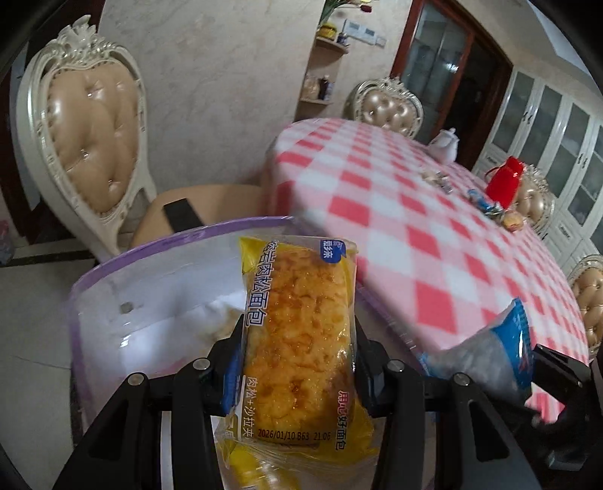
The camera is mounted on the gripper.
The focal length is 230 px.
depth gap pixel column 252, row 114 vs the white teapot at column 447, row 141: 202 mm
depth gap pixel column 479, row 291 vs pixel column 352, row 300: 120 mm
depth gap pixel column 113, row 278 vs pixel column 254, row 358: 70 mm
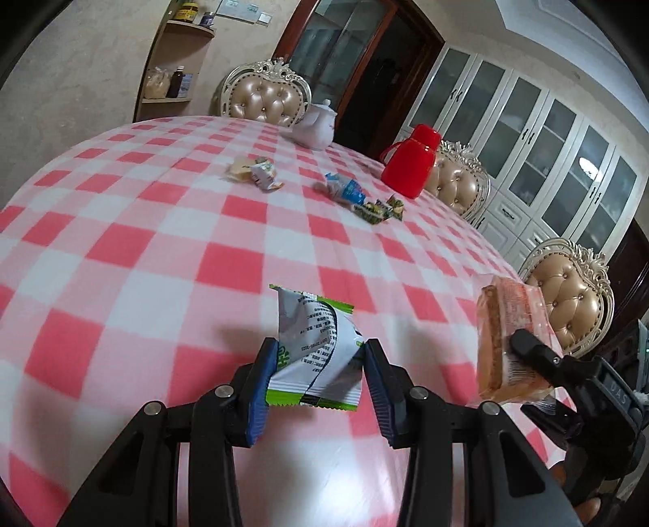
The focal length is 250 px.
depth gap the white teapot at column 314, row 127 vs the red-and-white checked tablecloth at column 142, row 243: 426 mm
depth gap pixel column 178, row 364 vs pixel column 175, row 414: 55 mm
